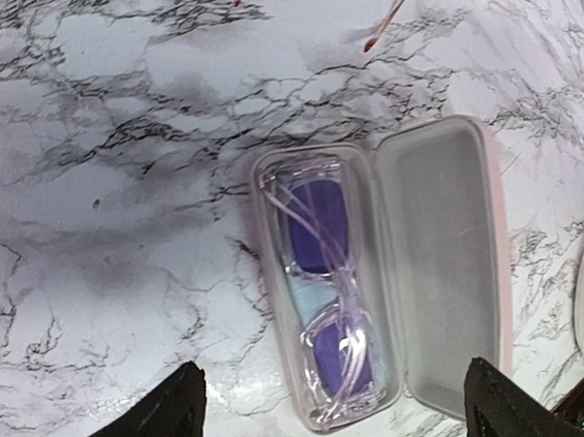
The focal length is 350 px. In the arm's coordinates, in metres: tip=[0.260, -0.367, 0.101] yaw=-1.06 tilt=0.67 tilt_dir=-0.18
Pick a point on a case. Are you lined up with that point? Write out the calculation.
Case: at (424, 235)
Going straight down, the gripper lands at: (256, 314)
Offset right in the picture ≈ 0.083 m
Offset up in the picture ≈ 0.041 m
Picture right, in the arm's axes = (cos(yaw), sin(yaw)) = (cos(-1.06), sin(-1.06)) = (0.489, -0.872)
Picture up, in the arm's axes = (-sin(yaw), cos(yaw)) = (0.872, 0.489)
Move = offset right × picture right + offset up × picture up = 0.083 × (0.489, -0.872) + 0.041 × (0.872, 0.489) = (0.076, -0.052) m
Target = tip + move = (0.260, -0.367) + (0.076, -0.052) = (0.336, -0.419) m
Distance to move = √(0.076² + (-0.052)²) = 0.092 m
Lined up (within 0.02 m)? 0.092 ≥ 0.02, so no
